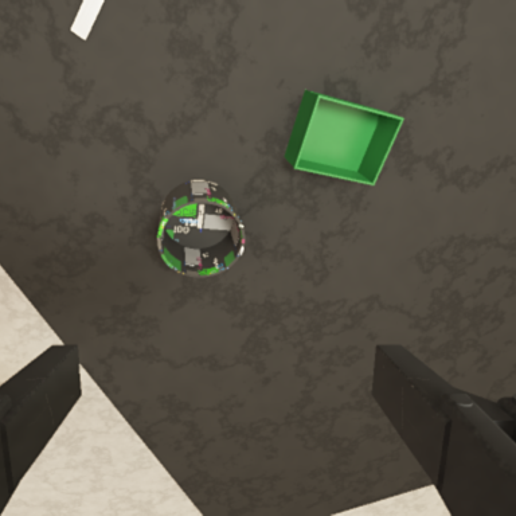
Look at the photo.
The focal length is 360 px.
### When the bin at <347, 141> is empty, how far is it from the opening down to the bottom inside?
0.048 metres

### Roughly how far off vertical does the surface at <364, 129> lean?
89 degrees

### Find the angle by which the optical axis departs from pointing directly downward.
34 degrees

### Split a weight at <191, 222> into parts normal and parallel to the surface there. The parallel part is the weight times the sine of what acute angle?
0 degrees

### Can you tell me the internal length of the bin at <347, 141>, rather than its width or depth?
0.108 metres

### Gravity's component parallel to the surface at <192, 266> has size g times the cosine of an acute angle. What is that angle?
1 degree

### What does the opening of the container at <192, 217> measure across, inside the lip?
0.102 metres

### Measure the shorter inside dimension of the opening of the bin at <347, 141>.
0.080 metres

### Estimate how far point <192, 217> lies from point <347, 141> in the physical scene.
0.233 metres

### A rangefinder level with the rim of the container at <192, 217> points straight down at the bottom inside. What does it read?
0.069 metres

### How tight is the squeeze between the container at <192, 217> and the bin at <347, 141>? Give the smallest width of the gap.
0.089 metres

